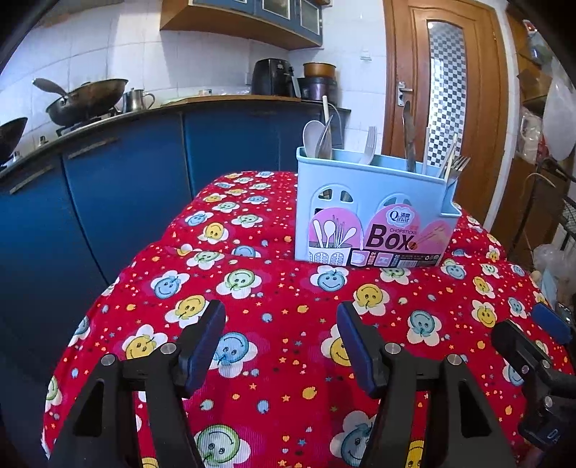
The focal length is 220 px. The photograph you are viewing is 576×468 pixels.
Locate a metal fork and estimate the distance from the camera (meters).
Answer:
(459, 164), 0.192 meters

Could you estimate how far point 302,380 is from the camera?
12.8 cm

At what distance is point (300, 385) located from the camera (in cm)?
12.5

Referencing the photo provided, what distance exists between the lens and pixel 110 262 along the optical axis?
51.5cm

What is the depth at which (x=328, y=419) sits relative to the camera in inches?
4.06

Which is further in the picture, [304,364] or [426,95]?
[426,95]

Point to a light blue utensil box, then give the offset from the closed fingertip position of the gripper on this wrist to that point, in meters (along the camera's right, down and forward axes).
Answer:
(370, 215), offset (0.081, -0.063, 0.062)

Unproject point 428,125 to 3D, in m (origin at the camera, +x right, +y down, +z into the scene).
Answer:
(0.945, -0.788, 1.052)

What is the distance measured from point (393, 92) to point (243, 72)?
0.988 meters

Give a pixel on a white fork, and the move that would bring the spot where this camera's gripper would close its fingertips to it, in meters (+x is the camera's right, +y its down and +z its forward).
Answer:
(368, 143), offset (0.088, -0.140, 0.069)

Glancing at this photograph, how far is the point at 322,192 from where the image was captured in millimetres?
190

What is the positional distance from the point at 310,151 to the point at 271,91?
3.570 ft

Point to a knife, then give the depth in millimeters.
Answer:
(408,136), 191 millimeters

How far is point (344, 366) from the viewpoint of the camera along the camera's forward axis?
13.5 centimetres

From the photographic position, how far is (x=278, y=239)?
28.6cm

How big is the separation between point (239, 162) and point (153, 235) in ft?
1.375

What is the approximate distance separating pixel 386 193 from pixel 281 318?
0.140m

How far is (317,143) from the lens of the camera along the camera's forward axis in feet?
0.682

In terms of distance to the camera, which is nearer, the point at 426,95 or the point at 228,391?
the point at 228,391

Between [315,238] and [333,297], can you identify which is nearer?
[333,297]

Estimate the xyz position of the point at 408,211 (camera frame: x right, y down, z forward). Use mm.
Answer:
(119, -33, 186)
